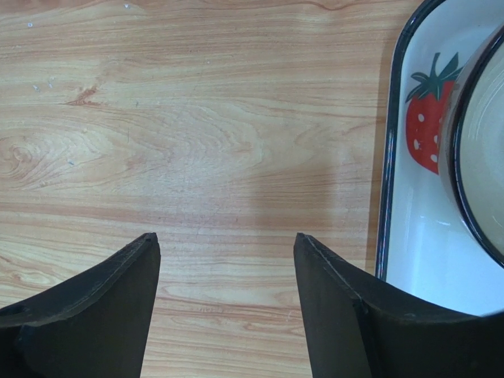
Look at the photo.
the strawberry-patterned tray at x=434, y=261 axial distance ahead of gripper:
2.5 centimetres
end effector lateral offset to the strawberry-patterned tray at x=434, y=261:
right: 11.9 centimetres
